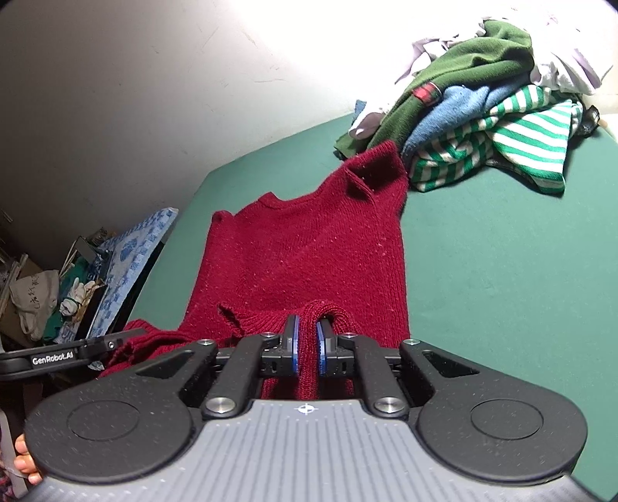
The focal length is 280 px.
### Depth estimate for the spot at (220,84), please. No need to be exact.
508 mm

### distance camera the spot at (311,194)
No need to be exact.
377 mm

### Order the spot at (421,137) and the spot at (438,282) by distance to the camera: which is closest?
the spot at (438,282)

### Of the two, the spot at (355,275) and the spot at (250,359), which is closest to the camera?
the spot at (250,359)

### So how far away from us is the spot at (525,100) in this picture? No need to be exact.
206 mm

